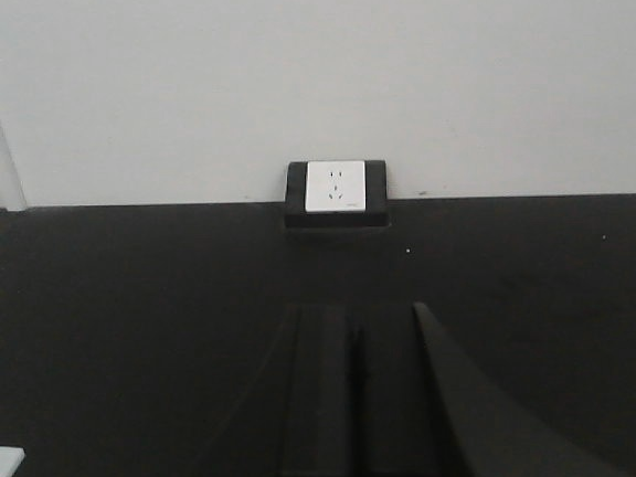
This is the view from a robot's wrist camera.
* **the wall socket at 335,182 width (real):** 8.4 centimeters
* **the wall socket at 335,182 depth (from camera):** 78.4 centimeters
